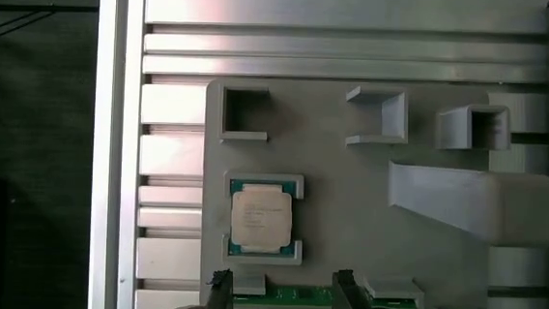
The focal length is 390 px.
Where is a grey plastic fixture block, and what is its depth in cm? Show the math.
Position in the image: (470, 126)
Edge pixels: (437, 127), (509, 127)
Span in the image = 509 - 437 = 72 px
True span ≈ 4.7 cm
Depth = focal length · true span / span in the image = 390 · 4.7 / 72 = 25.5 cm
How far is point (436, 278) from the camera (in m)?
0.288
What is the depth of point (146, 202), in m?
0.299
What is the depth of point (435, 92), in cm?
29.4
